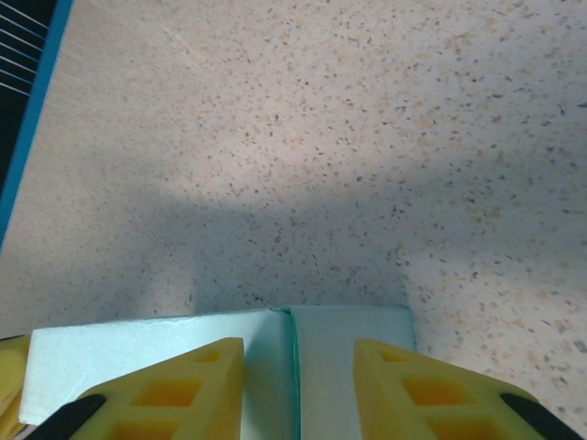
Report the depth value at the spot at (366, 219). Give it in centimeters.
19.4 centimeters
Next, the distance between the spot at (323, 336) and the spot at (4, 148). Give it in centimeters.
64.9 centimeters
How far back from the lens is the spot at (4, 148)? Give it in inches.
21.4 inches
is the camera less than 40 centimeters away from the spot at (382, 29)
Yes
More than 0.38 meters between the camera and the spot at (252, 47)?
No
